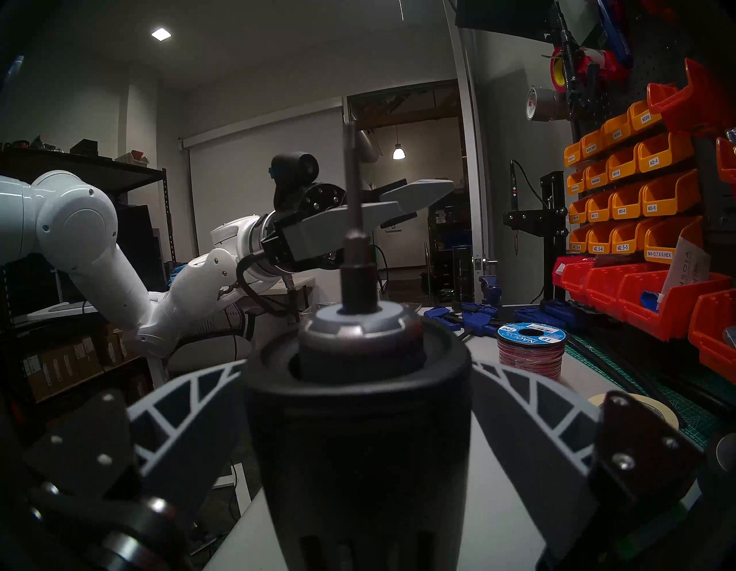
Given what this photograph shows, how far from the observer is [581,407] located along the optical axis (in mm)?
62

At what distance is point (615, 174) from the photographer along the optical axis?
0.462 meters

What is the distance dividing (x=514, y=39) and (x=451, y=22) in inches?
13.36

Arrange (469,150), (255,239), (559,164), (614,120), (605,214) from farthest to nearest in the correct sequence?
(469,150), (559,164), (605,214), (614,120), (255,239)

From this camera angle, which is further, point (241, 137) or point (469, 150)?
point (241, 137)

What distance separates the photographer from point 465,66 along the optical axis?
121.2cm

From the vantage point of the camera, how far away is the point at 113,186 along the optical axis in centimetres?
182.7

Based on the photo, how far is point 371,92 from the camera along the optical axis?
227.6cm

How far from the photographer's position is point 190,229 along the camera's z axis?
2839 millimetres

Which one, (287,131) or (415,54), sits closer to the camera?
(415,54)

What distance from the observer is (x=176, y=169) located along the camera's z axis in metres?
2.652

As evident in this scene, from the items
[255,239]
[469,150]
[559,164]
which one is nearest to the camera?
[255,239]

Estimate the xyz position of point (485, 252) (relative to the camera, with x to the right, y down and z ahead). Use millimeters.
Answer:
(622, -154, 1394)

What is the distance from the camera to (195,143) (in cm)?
266.1

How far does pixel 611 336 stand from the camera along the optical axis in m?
0.483

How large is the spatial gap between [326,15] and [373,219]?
2.788m

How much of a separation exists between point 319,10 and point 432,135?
8.839 ft

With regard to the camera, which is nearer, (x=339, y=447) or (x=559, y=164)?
(x=339, y=447)

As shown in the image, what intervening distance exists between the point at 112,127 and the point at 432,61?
2.783 meters

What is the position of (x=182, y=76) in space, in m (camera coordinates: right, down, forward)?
(-1.822, -2.083, 2.374)

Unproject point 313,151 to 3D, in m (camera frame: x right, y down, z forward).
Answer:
(-0.451, -1.198, 2.478)

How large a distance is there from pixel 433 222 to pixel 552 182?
3386 mm

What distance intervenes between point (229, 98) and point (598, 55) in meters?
3.105
